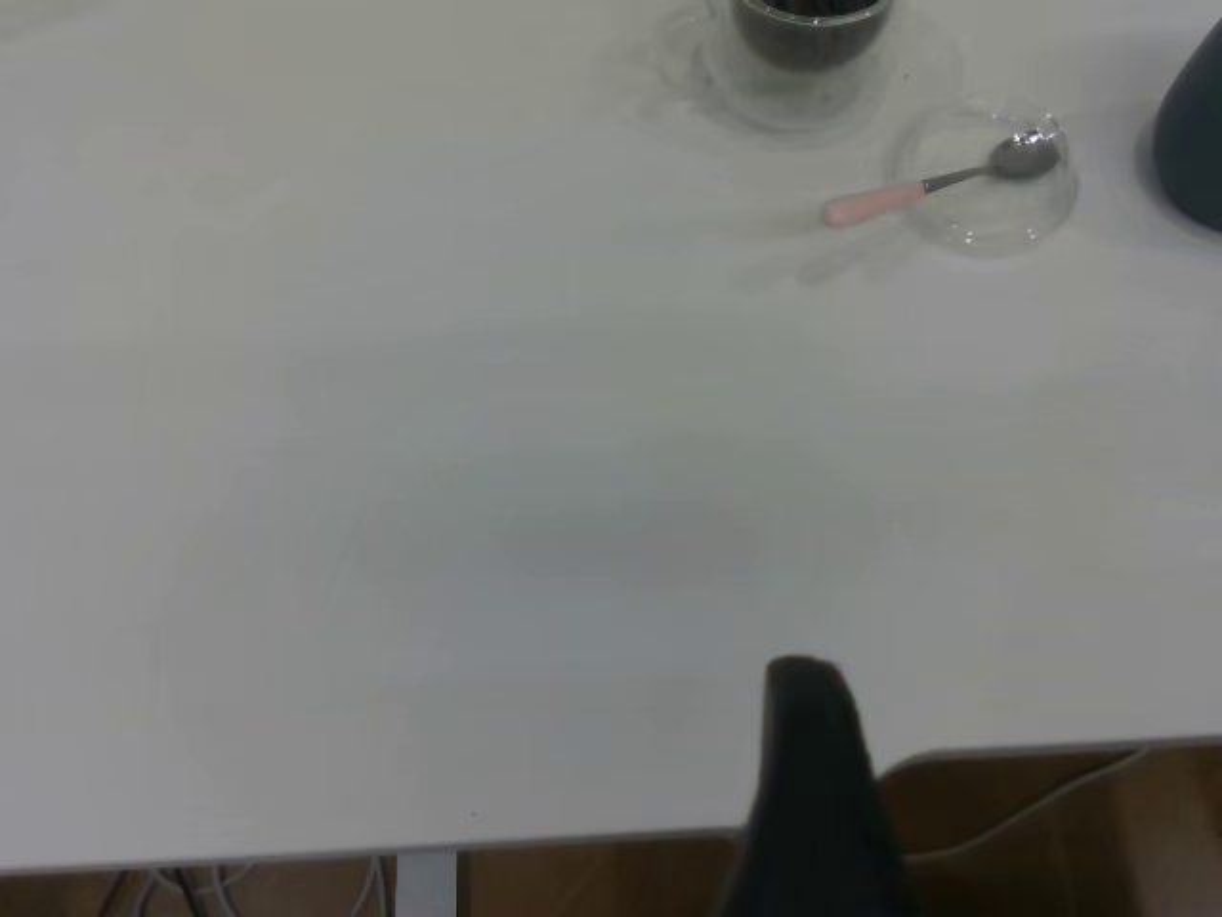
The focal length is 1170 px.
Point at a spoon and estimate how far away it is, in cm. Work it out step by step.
Location: (1024, 153)
Edges: (825, 223), (1055, 146)
Size in the image = √((1055 - 825)² + (223 - 146)²) = 243 px
Actual size ≈ 12.1 cm
Distance from the camera = focal length × actual size / size in the image = 1170 × 12.1 / 243 = 58.3 cm
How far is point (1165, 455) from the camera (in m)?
0.512
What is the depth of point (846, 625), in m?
0.484
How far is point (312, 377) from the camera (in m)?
0.538
